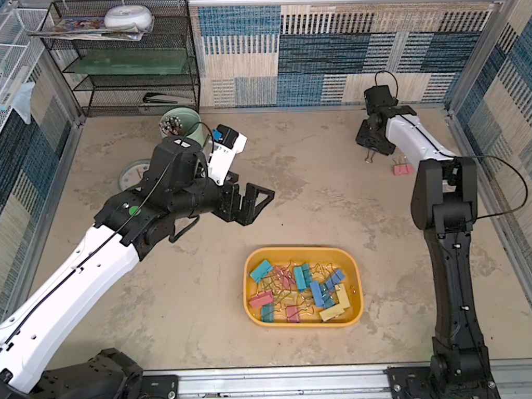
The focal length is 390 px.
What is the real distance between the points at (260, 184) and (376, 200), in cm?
30.5
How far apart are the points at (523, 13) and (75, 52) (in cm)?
113.9
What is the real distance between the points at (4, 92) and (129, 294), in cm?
49.8
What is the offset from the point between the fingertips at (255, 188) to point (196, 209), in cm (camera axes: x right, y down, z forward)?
-9.2, 1.9, -11.8
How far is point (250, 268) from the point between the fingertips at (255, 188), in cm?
24.4
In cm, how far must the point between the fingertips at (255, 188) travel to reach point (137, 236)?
27.7
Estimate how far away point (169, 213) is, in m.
0.54
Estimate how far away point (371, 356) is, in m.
0.80
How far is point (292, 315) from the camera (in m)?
0.83
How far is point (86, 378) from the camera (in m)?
0.56
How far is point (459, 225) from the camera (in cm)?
68.3
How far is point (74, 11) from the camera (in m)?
0.96
